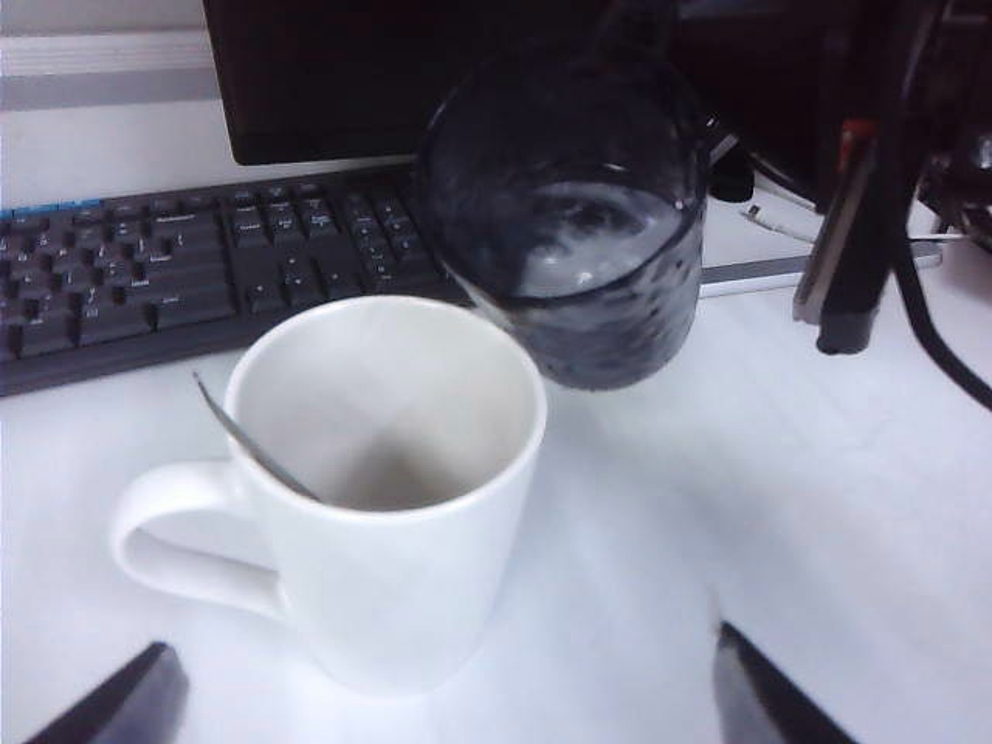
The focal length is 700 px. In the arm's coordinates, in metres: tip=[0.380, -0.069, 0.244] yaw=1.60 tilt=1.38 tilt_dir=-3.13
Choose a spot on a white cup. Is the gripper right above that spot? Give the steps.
White cup: pixel (380, 479)
Where the gripper would land: below the picture
Error right in the picture ≈ -0.031 m
Error up in the picture ≈ 0.128 m
Picture right, in the arm's axes = (cos(yaw), sin(yaw)) = (cos(1.60), sin(1.60)) = (-0.029, 1.000)
Picture up, in the arm's axes = (-sin(yaw), cos(yaw)) = (-1.000, -0.029)
Move = error right × picture right + error up × picture up = -0.031 × (-0.029, 1.000) + 0.128 × (-1.000, -0.029) = (-0.127, -0.035) m
Target = tip + move = (0.380, -0.069) + (-0.127, -0.035) = (0.253, -0.104) m
Length of the move = √((-0.127)² + (-0.035)²) = 0.132 m
Lined up (within 0.02 m)? 0.132 ≥ 0.02, so no
